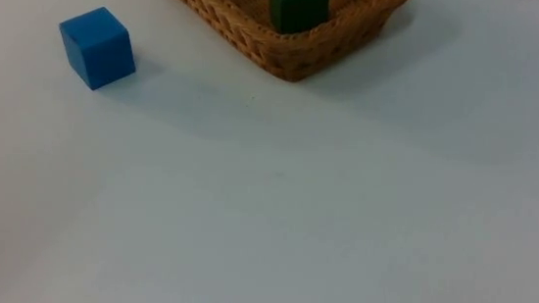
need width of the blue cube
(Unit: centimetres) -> ~6.6 cm
